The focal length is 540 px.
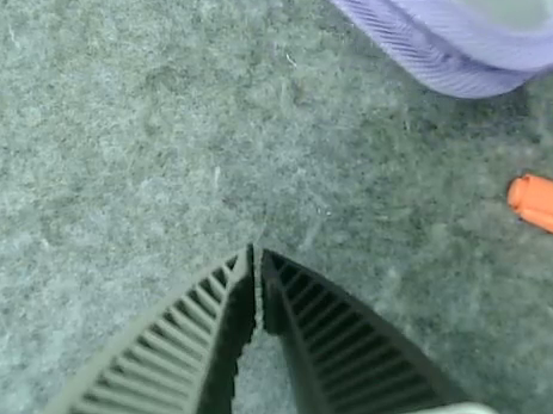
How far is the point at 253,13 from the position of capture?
16.7cm

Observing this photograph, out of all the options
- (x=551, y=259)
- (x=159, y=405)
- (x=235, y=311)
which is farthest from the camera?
(x=551, y=259)

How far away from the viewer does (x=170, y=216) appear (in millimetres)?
156

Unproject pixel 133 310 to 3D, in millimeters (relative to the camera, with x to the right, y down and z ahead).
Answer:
(-39, 28, 152)

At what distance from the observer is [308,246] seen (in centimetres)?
15.1

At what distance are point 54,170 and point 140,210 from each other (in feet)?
0.097

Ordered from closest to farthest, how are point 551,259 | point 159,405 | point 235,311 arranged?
1. point 159,405
2. point 235,311
3. point 551,259

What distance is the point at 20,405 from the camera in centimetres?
14.9

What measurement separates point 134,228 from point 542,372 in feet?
0.380

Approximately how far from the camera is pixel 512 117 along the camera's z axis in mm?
153

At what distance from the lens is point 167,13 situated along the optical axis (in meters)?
0.170

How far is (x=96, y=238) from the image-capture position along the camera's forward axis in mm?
157

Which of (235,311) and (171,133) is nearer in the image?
(235,311)

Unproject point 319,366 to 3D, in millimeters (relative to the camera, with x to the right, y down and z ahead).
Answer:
(7, 27, 93)

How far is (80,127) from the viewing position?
0.164 m

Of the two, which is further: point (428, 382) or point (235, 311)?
point (235, 311)

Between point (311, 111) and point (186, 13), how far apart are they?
0.052 meters

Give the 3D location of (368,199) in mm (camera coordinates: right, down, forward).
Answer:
(26, -2, 152)

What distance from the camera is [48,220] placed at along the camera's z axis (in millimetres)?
159

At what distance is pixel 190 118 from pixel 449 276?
87 millimetres

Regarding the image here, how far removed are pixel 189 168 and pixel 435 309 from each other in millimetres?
79

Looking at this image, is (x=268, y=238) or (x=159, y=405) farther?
(x=268, y=238)

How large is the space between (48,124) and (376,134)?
0.325 ft
